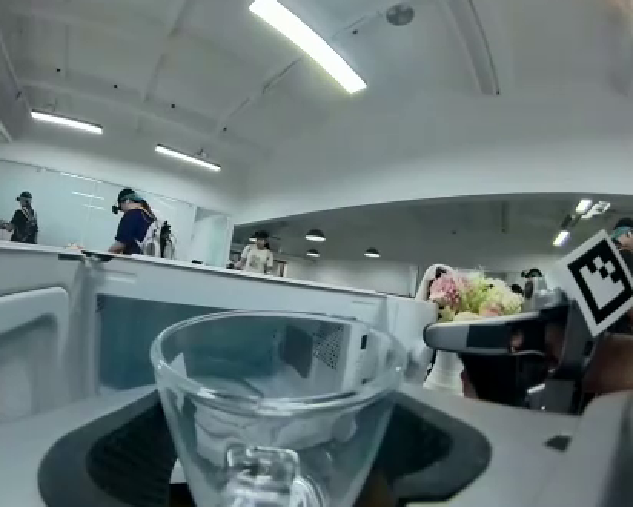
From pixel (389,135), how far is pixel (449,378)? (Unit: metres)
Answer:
Looks like 3.64 m.
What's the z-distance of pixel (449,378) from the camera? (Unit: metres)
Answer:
Approximately 0.33 m.
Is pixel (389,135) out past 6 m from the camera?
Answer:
No.
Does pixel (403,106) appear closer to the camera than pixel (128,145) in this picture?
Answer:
Yes.
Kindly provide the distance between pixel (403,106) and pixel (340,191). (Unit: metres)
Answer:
approx 1.61 m
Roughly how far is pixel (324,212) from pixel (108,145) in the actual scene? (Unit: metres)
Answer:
4.59 m or so.
